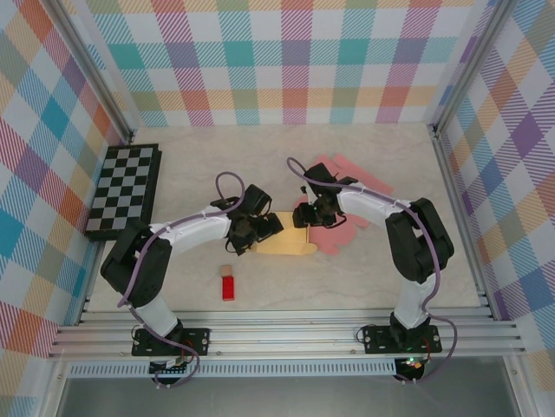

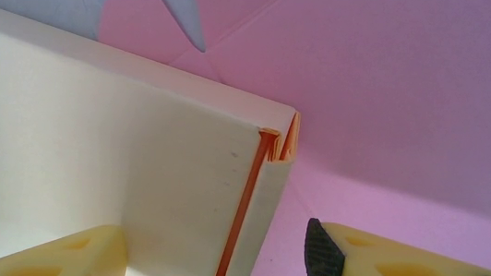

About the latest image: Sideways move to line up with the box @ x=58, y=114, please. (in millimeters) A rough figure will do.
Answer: 43mm to the left.
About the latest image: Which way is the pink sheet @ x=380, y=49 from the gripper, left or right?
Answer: Right.
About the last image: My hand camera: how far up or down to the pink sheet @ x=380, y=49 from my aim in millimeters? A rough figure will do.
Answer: 41mm up.
